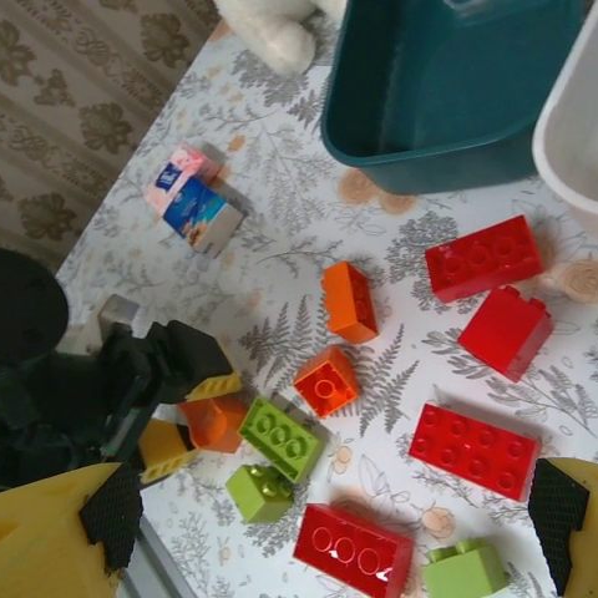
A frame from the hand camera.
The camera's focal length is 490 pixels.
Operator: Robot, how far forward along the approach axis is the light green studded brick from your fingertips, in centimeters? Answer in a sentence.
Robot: The light green studded brick lies ahead of the gripper tips, along the gripper axis, by 19.6 centimetres.
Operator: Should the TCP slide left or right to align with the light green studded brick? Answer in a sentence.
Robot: In the photo, the light green studded brick is found to the left of the gripper.
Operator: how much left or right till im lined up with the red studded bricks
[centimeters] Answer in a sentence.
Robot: Measured sideways from the fingers, the position of the red studded bricks is 7.6 centimetres right.
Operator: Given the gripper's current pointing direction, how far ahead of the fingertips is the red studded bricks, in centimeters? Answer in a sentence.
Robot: Moving straight along its axis, the tool tip reaches the level of the red studded bricks after 12.9 centimetres.
